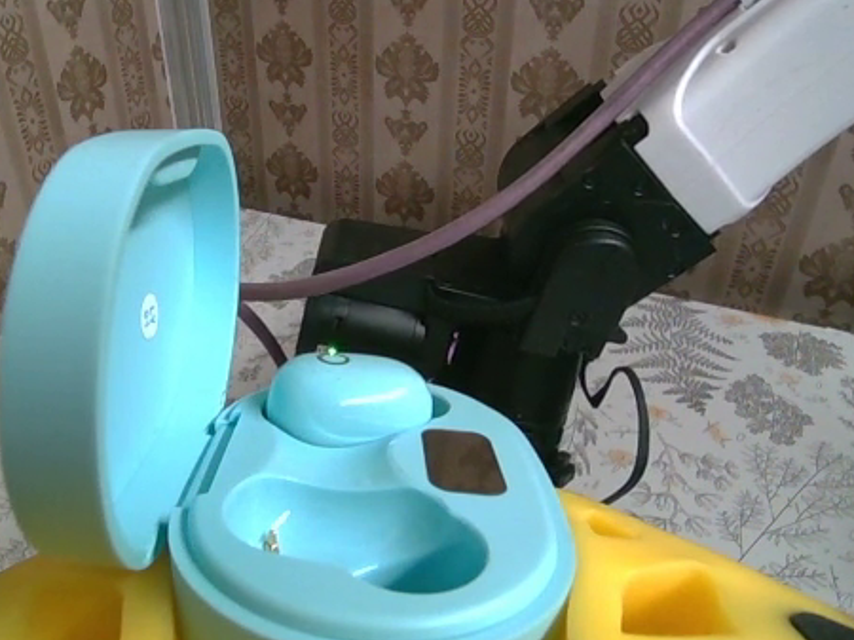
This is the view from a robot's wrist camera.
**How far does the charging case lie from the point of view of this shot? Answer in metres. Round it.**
The camera is 0.06 metres from the charging case.

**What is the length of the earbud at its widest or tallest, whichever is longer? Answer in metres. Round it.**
I make the earbud about 0.02 metres.

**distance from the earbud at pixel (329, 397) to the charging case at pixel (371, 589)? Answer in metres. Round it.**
Approximately 0.03 metres.

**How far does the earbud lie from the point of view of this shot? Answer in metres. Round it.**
Approximately 0.09 metres.

